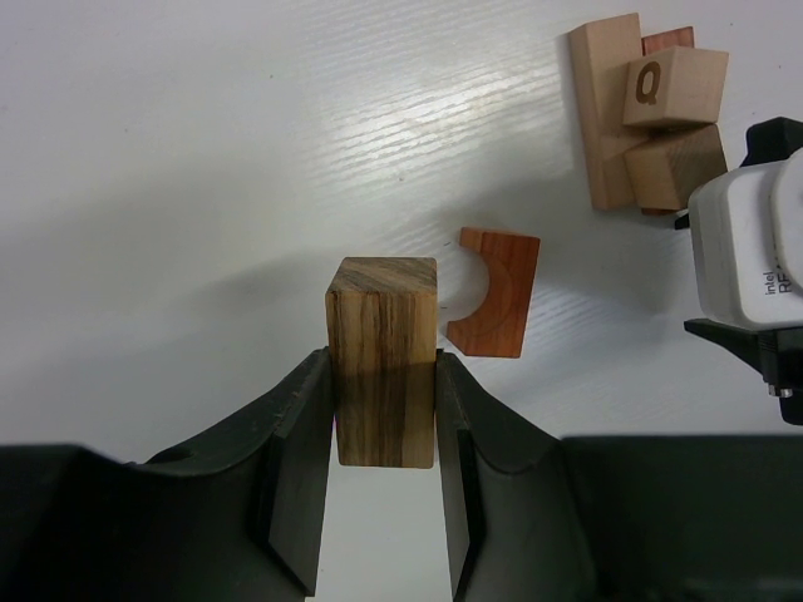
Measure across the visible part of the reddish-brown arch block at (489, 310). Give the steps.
Actual size ≈ 6.1 cm
Edge pixels: (483, 356), (501, 232)
Size in pixels = sqrt((501 - 483)^2 + (356 - 232)^2) = 125 px
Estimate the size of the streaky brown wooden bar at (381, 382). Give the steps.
Actual size ≈ 6.3 cm
Edge pixels: (381, 257), (381, 465)
Size in pixels = 465 - 257 = 208 px
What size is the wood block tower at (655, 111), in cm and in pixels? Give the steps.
Actual size ≈ 8.8 cm
Edge pixels: (647, 36), (668, 213)
Size in pixels = sqrt((668 - 647)^2 + (213 - 36)^2) = 178 px
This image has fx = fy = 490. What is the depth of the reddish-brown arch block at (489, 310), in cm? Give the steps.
Distance = focal length * actual size / size in pixels = 490 * 6.1 / 125 = 23.9 cm
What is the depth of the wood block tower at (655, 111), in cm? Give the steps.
Distance = focal length * actual size / size in pixels = 490 * 8.8 / 178 = 24.2 cm
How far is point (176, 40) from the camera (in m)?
0.202
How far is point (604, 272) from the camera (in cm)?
27.5
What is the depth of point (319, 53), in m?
0.216
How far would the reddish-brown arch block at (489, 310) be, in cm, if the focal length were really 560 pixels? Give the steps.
Distance = focal length * actual size / size in pixels = 560 * 6.1 / 125 = 27.3 cm
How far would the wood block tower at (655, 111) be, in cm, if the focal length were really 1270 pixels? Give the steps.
Distance = focal length * actual size / size in pixels = 1270 * 8.8 / 178 = 62.8 cm
